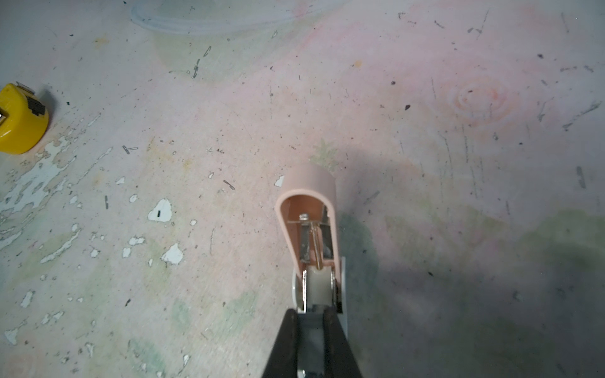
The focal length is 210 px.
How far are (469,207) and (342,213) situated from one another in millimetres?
74

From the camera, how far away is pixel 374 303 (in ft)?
0.40

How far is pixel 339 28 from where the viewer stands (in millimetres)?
182

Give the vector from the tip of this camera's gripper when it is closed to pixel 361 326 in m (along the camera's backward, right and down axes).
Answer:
(-0.026, 0.032, 0.018)

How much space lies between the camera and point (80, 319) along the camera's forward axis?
0.15 metres

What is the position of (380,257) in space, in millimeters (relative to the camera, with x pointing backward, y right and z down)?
(-129, 44, 34)

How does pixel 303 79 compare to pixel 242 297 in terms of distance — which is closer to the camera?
pixel 242 297

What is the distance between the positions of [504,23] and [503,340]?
198mm

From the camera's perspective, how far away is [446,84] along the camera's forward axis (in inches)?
5.93

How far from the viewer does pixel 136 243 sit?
0.534ft

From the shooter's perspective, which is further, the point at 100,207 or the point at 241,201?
the point at 100,207

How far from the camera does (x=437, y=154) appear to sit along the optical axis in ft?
0.46

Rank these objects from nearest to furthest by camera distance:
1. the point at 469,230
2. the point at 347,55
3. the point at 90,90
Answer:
the point at 469,230 < the point at 347,55 < the point at 90,90

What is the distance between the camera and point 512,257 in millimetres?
116

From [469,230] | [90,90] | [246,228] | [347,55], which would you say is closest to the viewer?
[469,230]

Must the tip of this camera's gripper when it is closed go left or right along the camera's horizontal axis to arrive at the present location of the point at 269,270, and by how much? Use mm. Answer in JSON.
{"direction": "left", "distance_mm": 24}

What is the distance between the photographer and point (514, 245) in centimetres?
11.8

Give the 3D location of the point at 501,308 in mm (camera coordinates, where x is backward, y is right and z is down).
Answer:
(-111, 102, 54)

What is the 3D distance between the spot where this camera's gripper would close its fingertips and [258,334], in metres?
0.05

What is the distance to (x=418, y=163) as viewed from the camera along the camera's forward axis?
13.9 centimetres

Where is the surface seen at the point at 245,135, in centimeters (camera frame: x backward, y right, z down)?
(-17.0, -4.9, -4.6)

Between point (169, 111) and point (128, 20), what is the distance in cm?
15.1

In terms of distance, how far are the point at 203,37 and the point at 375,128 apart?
0.19 meters

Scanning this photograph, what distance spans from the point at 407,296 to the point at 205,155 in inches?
6.72

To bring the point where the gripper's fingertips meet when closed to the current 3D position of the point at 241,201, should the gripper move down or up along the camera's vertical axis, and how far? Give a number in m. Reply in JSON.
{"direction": "up", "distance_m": 0.048}

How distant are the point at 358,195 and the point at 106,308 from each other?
19.5cm

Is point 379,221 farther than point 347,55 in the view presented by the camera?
No
